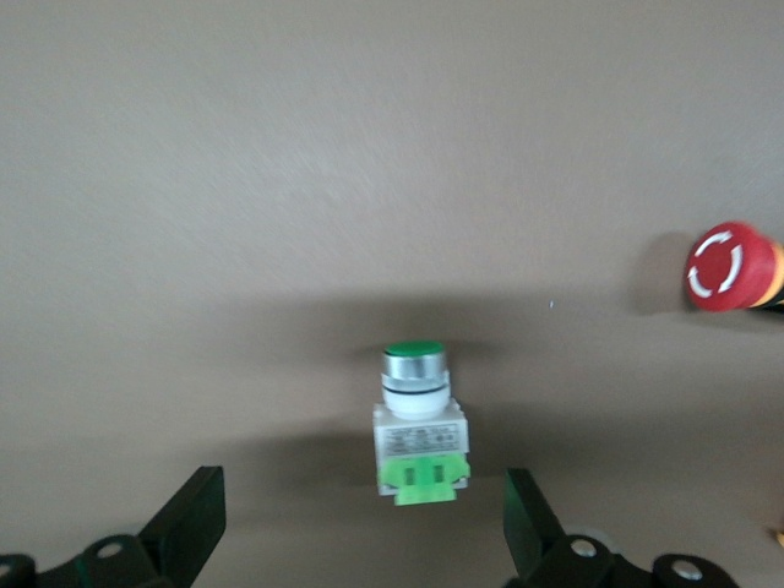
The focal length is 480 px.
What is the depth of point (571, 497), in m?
0.226
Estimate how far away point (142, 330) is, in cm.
20.6
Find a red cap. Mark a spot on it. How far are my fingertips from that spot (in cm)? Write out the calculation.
Where the fingertips would meet: at (366, 478), depth ≈ 16.4 cm
Red cap: at (730, 266), depth ≈ 19.5 cm
Ahead = object depth - fingertip depth = 19.5 - 16.4 = 3.1 cm
Right of the fingertips ≈ 14.9 cm
Down from the fingertips ≈ -7.6 cm
Total distance = √(ahead² + right² + down²) = √(3.1² + 14.9² + (-7.6)²) = 17.0 cm
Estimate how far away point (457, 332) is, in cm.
21.5
